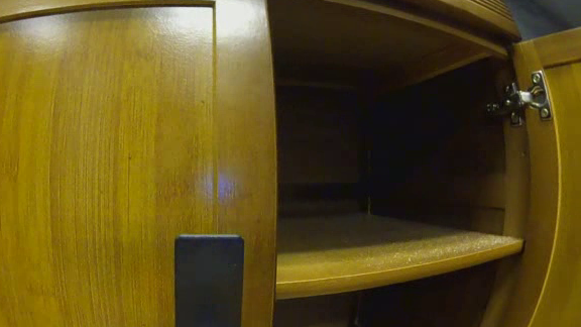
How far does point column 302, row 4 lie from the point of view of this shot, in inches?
8.5
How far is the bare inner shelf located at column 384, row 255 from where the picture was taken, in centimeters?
26.0
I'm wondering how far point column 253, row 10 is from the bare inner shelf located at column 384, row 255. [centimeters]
23.3
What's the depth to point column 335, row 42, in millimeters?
313
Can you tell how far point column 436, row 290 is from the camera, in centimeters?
38.4
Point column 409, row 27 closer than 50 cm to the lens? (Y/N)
Y
